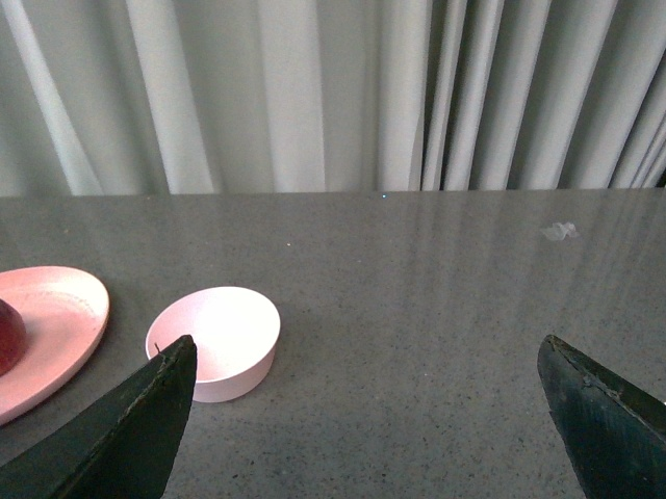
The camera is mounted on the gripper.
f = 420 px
Camera view: the bowl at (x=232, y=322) left or right of the gripper? Answer: left
Left or right of the claw is the apple? Answer: left
After a 18 cm push forward along its pointing axis, is the end effector still shy of the apple? Answer: Yes
Still short of the bowl after the jaws advance 20 cm straight ahead? Answer: Yes
